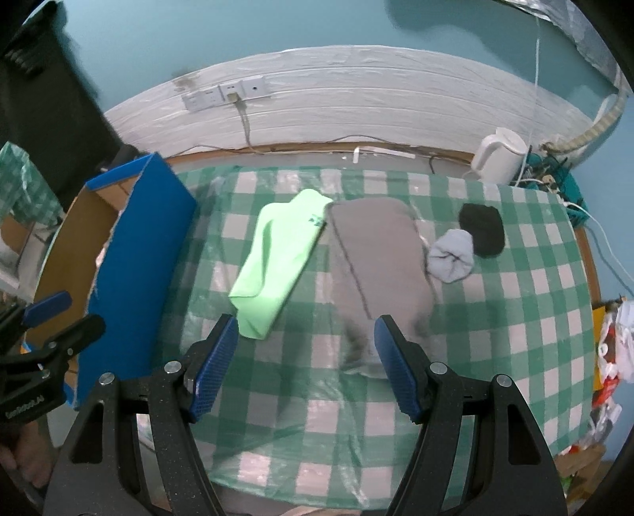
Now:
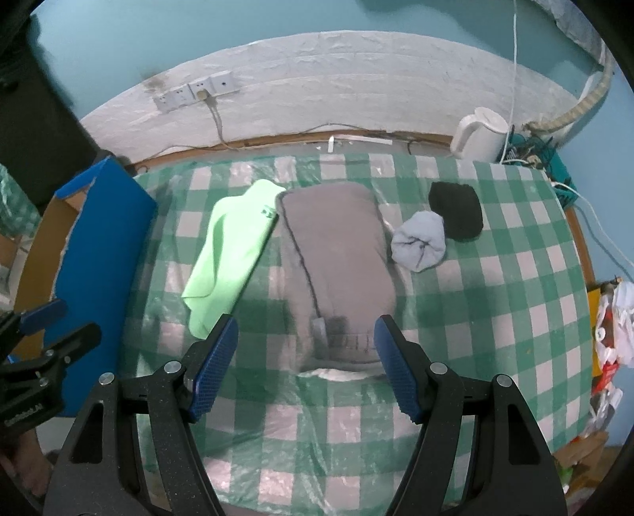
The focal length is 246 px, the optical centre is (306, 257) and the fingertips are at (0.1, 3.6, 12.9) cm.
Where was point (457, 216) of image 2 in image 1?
[483, 235]
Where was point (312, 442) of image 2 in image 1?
[351, 435]
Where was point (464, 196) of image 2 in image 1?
[489, 217]
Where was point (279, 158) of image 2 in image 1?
[325, 170]
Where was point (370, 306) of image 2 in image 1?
[409, 312]
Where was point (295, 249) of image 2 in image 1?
[345, 257]
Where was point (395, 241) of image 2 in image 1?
[431, 255]
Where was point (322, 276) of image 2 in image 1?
[370, 283]
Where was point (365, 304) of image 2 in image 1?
[406, 310]
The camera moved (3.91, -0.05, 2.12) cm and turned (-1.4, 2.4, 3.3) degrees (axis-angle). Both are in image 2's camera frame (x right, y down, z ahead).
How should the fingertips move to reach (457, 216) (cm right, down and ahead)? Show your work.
Match in image 1: (483, 235)
Lens distortion: too large to triangulate
Depth by eye ~ 21.5 cm
Right of the camera ~ 15.5 cm
Down from the camera ~ -4.2 cm
Offset = (right, down, depth) - fingertips = (15.5, -4.2, 21.5) - (0.1, 3.6, 12.9) = (15.4, -7.8, 8.6) cm
Would the fingertips close on that exact spot? no
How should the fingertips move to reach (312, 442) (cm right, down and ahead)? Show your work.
Match in image 1: (351, 435)
Lens distortion: too large to triangulate
Depth by eye ~ 17.4 cm
Right of the camera ~ 0.5 cm
Down from the camera ~ 16.5 cm
Offset = (right, down, depth) - fingertips = (0.5, 16.5, 17.4) - (0.1, 3.6, 12.9) = (0.4, 12.9, 4.5) cm
Would the fingertips close on that exact spot? no
